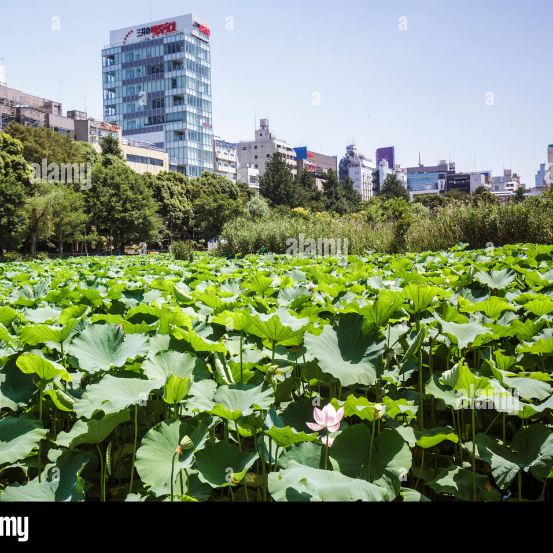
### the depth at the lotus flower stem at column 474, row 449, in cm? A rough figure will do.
about 256cm

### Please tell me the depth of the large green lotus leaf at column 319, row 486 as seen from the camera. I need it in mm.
about 2461mm

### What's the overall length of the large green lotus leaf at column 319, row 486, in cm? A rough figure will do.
about 54cm

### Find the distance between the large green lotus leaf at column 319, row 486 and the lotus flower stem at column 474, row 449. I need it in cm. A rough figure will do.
about 77cm

